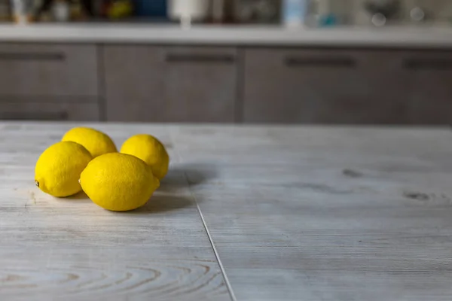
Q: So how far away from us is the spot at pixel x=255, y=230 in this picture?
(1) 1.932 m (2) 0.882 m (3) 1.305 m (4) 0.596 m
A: (2)
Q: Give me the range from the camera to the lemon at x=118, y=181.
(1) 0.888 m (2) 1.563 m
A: (1)
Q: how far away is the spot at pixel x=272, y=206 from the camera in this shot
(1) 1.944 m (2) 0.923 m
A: (2)
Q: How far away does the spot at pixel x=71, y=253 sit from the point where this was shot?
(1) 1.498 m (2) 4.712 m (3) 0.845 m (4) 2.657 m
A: (3)
